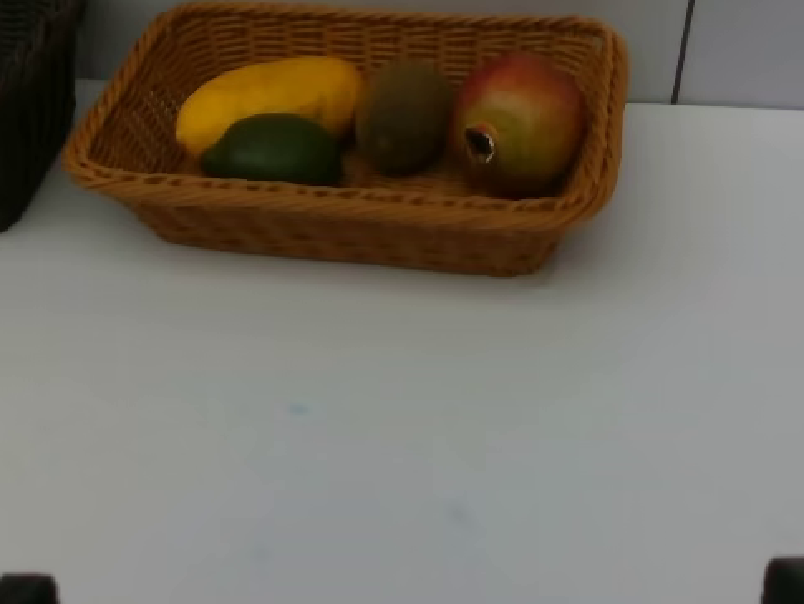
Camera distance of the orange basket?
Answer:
21.2 inches.
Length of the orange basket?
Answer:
11.7 inches.
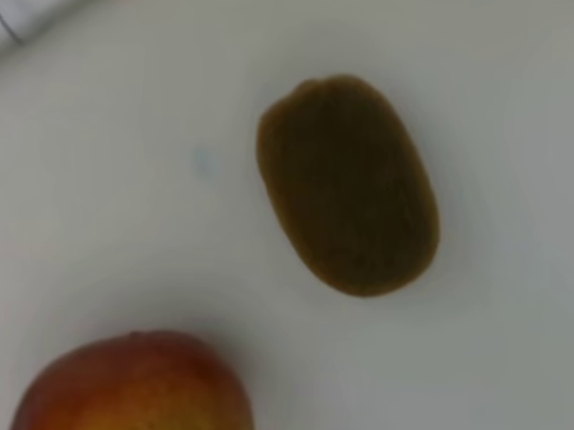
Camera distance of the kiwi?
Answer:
10.2 inches.
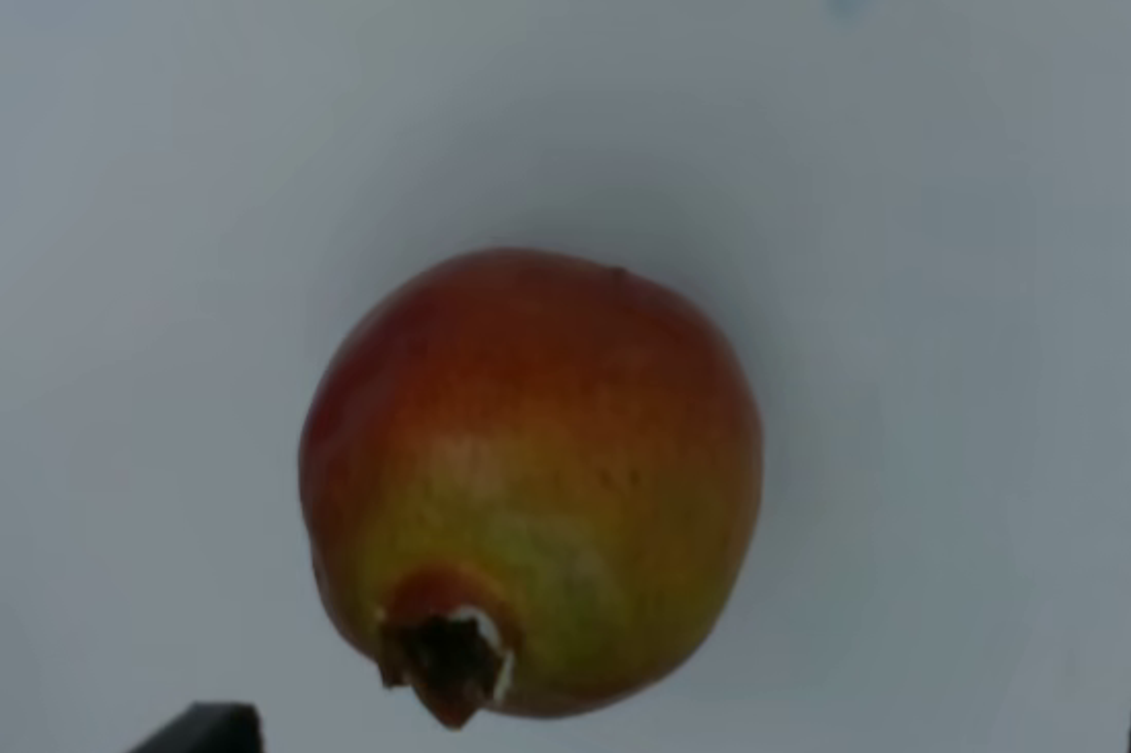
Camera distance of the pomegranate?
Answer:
7.0 inches.
